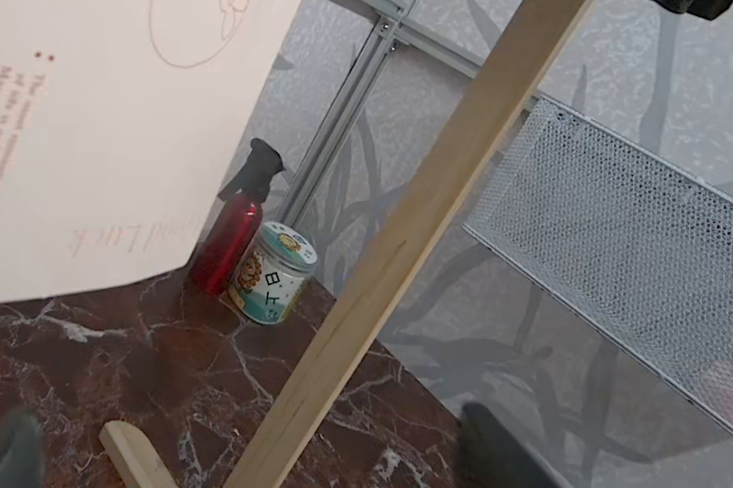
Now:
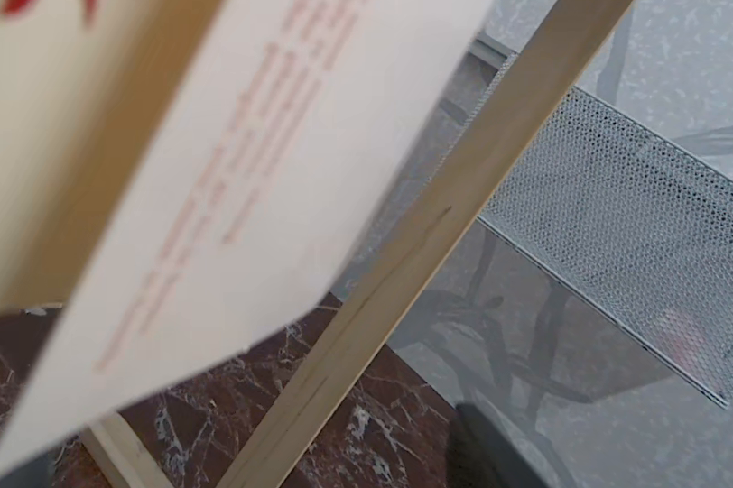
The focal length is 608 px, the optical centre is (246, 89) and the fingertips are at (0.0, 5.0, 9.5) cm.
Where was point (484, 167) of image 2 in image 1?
[432, 205]
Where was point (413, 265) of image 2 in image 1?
[374, 296]
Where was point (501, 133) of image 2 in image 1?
[444, 176]
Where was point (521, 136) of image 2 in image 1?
[463, 174]
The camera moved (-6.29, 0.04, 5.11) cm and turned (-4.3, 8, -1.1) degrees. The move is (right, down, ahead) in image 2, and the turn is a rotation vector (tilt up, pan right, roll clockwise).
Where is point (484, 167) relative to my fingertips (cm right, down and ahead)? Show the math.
In image 1: (432, 205)
Lens distortion: small
Without the rotation = (432, 205) rotated by (4.3, -8, 1.1) degrees = (339, 158)
Disparity in x = 339 - 484 = -145 px
Pixels from centre = 339 - 246 = 93 px
Depth = (focal length · move right - pixels from centre · move ahead) / disparity = (608 · (-6.29) - 93 · 5.11) / (-145) = (-3824.32 - 475.23) / (-145) = -4299.55 / (-145) = 29.7 cm
Right of the camera ≈ 11.6 cm
Down from the camera ≈ 3.6 cm
Offset = (right, down, depth) - fingertips = (11.6, 3.6, 29.7) - (0.0, 5.0, 9.5) = (11.6, -1.4, 20.2) cm
If I closed now, would that point be between the fingertips? no
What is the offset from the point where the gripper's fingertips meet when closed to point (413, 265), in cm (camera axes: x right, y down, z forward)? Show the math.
In image 1: (374, 296)
Lens distortion: small
Without the rotation = (374, 296) rotated by (4.3, -8, 1.1) degrees = (282, 244)
Disparity in x = 282 - 413 = -131 px
Pixels from centre = 282 - 246 = 36 px
Depth = (focal length · move right - pixels from centre · move ahead) / disparity = (608 · (-6.29) - 36 · 5.11) / (-131) = (-3824.32 - 183.96) / (-131) = -4008.28 / (-131) = 30.6 cm
Right of the camera ≈ 8.4 cm
Down from the camera ≈ 8.3 cm
Offset = (right, down, depth) - fingertips = (8.4, 8.3, 30.6) - (0.0, 5.0, 9.5) = (8.4, 3.3, 21.1) cm
If I closed now, would that point be between the fingertips? no
